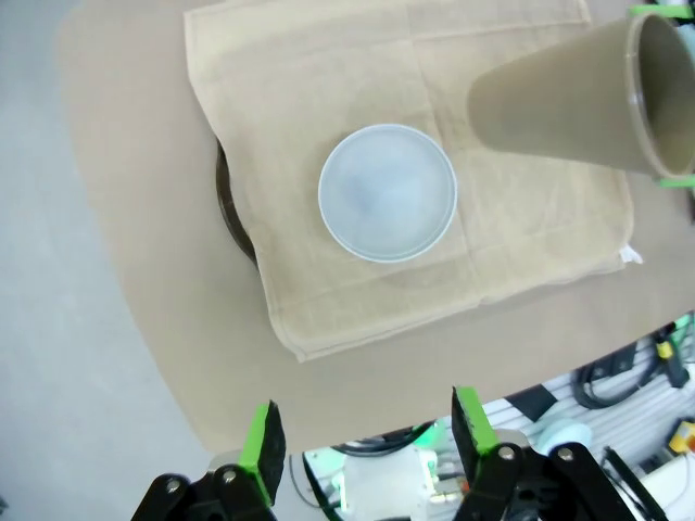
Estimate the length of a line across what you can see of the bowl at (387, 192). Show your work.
True span ≈ 12.1 cm
Opposite edges: (318, 193), (457, 193)
Apparent span = 457 − 318 = 139 px
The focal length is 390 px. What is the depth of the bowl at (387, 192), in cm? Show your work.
Depth = focal length × true span / apparent span = 390 × 12.1 / 139 = 33.9 cm
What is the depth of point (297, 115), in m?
0.33
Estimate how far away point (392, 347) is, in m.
0.42
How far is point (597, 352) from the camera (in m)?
0.47
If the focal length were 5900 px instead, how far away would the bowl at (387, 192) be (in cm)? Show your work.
Depth = focal length × true span / apparent span = 5900 × 12.1 / 139 = 513.6 cm
